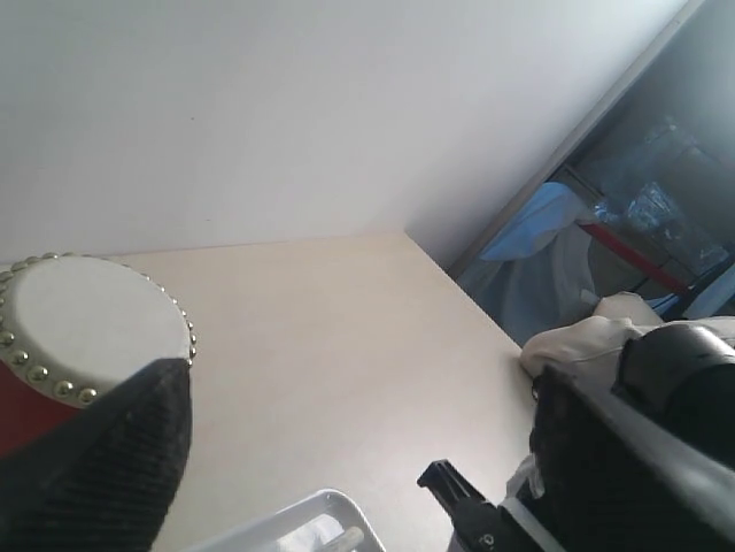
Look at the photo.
[request] Camera-to-pixel (410, 234) range, in millimeters?
[reply] 1182 mm
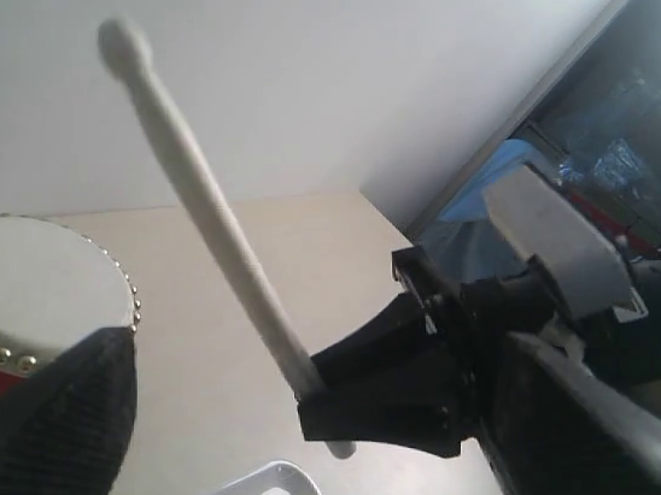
[request] Camera-to-pixel (310, 41) range, in millimeters?
[reply] 641 mm
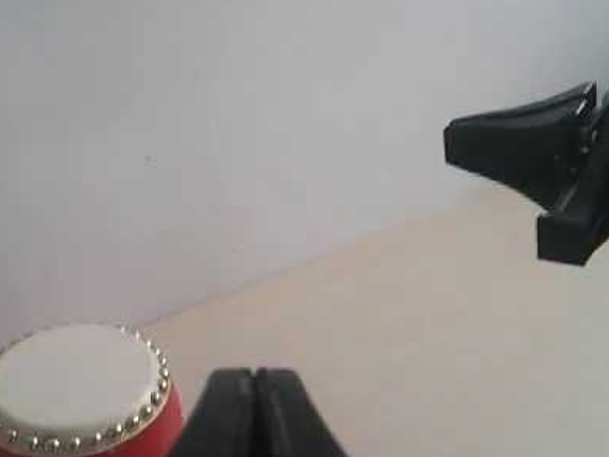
[request] Camera-to-pixel (400, 83) range, in millimeters?
[reply] 821 mm
